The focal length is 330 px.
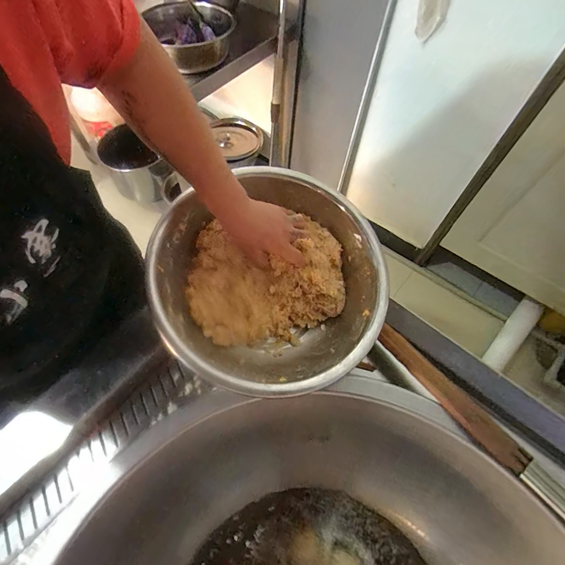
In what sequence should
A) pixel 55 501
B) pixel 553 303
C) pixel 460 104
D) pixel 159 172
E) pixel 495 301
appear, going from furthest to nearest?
pixel 159 172, pixel 495 301, pixel 553 303, pixel 460 104, pixel 55 501

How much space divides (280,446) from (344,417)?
116 mm

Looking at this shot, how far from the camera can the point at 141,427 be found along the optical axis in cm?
53.9

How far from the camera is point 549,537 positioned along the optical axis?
465mm

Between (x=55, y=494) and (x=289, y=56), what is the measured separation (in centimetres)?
143.0

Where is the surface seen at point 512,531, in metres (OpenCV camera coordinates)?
(0.316, 0.344, 0.495)

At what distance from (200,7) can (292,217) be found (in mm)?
912

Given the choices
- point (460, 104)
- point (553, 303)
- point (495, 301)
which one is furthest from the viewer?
point (495, 301)

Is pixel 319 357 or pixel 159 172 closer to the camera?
pixel 319 357

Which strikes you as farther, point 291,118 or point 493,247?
point 291,118

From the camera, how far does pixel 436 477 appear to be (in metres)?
0.536

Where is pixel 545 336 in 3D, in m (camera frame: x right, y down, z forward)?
(0.961, 0.196, 1.284)

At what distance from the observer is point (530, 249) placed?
1189 mm

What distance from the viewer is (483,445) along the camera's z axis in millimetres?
481

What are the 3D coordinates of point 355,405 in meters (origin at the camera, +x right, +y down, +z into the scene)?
(0.111, 0.188, 0.529)

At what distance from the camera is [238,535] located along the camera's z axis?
0.580m

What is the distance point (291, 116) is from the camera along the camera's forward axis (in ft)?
4.746

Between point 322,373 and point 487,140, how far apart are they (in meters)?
1.003

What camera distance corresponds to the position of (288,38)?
118.2 centimetres

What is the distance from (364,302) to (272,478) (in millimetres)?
331

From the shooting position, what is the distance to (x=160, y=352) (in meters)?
0.596

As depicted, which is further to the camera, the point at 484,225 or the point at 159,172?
the point at 159,172

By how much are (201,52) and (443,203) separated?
1.000 metres
